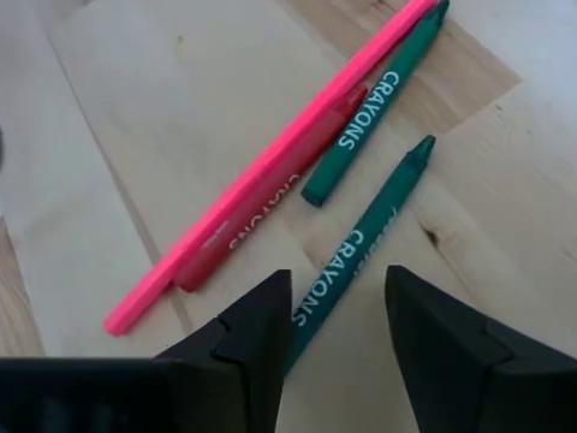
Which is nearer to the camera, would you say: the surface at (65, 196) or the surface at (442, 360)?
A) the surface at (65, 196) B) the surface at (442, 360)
B) the surface at (442, 360)

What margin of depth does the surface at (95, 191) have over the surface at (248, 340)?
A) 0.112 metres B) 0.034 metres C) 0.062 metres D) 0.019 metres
C) 0.062 metres

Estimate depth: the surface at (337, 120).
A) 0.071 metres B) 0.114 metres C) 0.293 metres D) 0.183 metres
B) 0.114 metres

